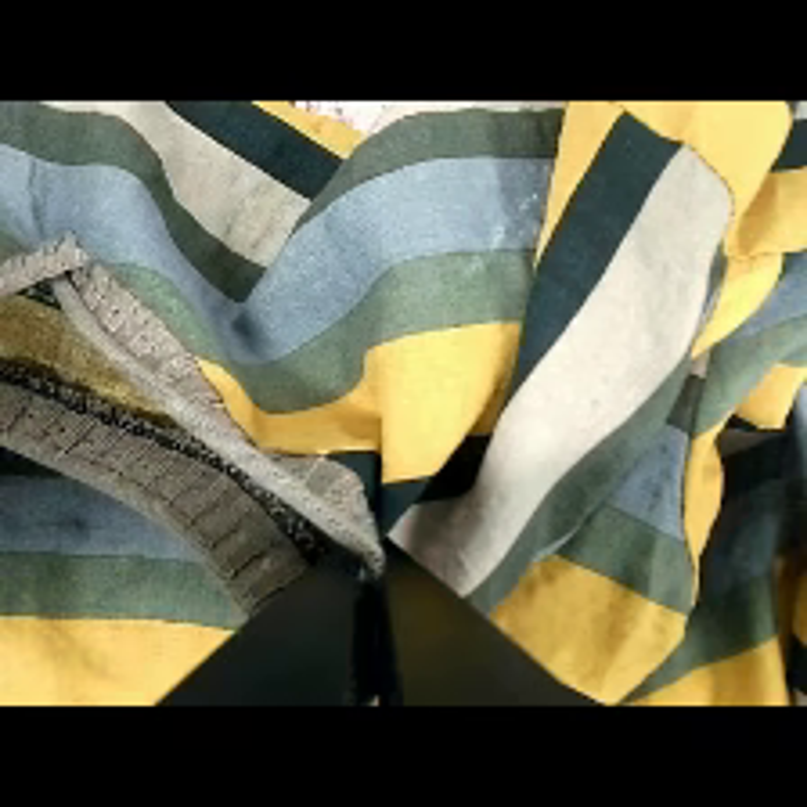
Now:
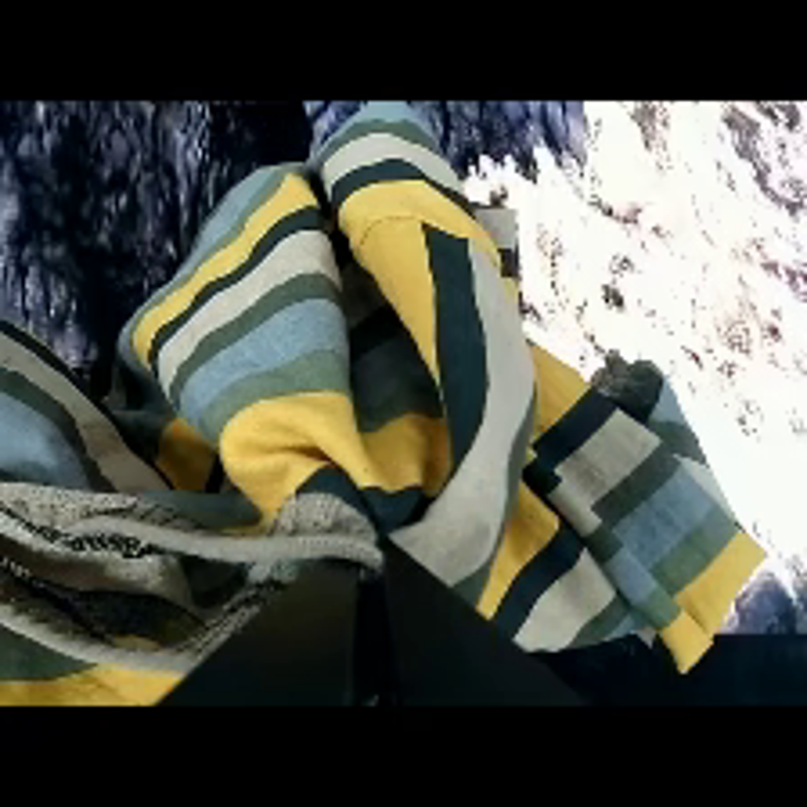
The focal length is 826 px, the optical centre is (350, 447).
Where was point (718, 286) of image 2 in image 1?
out of view
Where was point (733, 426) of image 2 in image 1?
out of view
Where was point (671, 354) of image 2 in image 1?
out of view
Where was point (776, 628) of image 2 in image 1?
out of view
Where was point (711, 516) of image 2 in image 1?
out of view
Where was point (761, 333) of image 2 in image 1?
out of view
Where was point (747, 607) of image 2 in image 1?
out of view
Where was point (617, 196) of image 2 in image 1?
out of view
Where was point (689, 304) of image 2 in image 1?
out of view
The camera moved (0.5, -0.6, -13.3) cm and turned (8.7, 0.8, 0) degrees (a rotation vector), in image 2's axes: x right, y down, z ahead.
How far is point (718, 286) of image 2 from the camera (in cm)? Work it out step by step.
Match in image 1: out of view, so can't triangulate
Estimated depth ≈ 39.5 cm
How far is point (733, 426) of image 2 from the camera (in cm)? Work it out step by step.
Match in image 1: out of view, so can't triangulate
Estimated depth ≈ 40.4 cm
